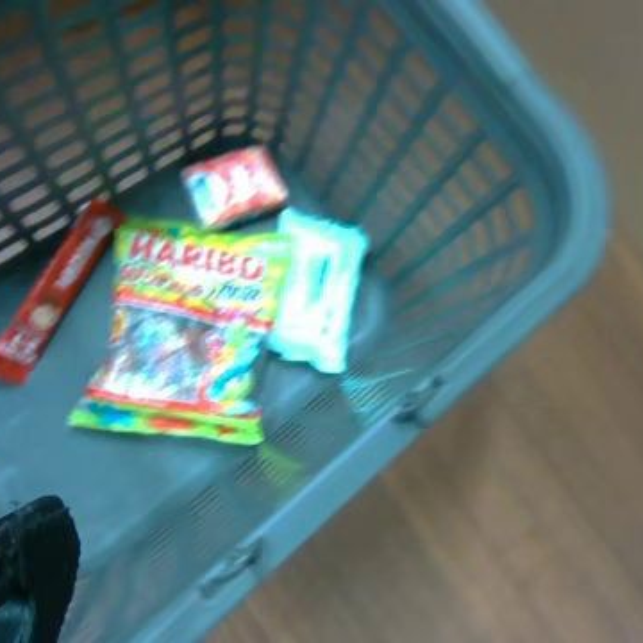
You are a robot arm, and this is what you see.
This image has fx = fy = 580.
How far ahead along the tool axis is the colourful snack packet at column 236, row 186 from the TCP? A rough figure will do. 0.42 metres more.
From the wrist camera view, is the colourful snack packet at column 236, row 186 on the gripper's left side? Yes
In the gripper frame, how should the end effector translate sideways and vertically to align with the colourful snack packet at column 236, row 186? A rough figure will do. You'd move 0.12 metres left and 0.04 metres down.
